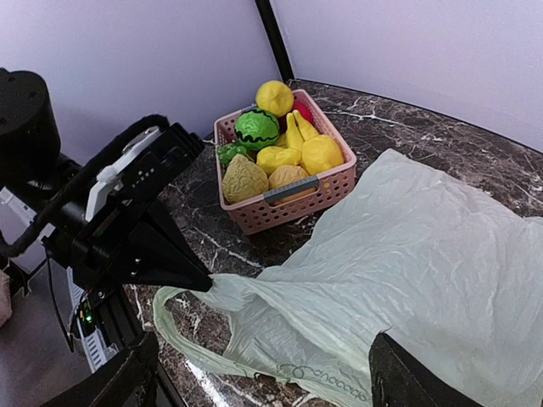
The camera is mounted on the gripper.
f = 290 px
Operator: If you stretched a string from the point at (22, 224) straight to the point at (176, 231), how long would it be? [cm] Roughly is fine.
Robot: About 64 cm.
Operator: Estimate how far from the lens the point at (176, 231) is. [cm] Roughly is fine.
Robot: About 22 cm.
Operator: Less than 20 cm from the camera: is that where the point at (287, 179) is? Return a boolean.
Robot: False
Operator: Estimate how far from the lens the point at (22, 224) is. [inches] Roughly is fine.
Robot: About 22 in.
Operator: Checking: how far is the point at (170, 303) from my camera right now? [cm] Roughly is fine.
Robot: About 43 cm.
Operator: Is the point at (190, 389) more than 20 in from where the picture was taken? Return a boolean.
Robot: False
